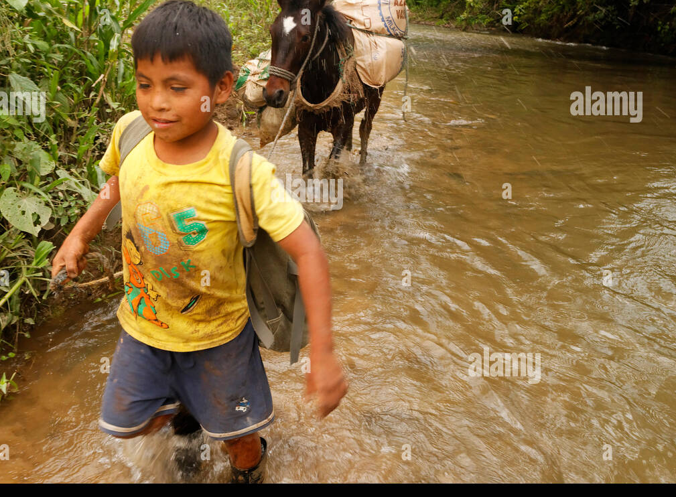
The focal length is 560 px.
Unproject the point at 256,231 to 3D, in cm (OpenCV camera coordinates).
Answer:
(-24, -5, 165)

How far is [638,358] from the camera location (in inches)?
125

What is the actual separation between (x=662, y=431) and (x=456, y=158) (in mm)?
4097

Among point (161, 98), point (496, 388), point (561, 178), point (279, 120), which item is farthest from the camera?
point (561, 178)

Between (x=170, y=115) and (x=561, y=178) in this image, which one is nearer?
(x=170, y=115)

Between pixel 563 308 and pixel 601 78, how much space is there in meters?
8.97

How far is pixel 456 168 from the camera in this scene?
6.02m

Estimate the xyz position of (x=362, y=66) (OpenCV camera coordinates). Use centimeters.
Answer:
(21, -162, 494)

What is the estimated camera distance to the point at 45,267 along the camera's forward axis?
114 inches

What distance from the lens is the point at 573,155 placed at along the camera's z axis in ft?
21.4

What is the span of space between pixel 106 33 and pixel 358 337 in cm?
252

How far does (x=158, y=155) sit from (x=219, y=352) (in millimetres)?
651

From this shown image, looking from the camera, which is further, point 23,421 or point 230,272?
point 23,421

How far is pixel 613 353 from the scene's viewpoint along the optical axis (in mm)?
3204

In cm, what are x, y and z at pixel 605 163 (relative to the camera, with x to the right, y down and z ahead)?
(291, -93, 624)

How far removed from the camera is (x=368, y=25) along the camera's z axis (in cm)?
521

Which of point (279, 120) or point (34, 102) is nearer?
point (34, 102)

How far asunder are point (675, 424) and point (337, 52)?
3460mm

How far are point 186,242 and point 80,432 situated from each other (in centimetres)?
135

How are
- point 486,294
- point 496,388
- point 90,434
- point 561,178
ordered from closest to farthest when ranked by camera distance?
1. point 90,434
2. point 496,388
3. point 486,294
4. point 561,178

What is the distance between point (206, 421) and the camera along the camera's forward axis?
6.11 feet

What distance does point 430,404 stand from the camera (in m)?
2.79

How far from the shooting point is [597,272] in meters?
4.03
